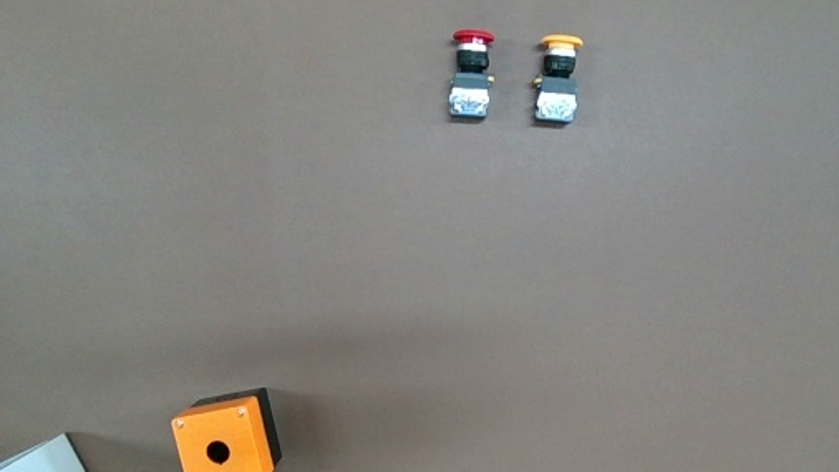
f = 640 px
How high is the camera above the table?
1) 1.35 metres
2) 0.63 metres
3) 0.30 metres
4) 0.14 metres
2)
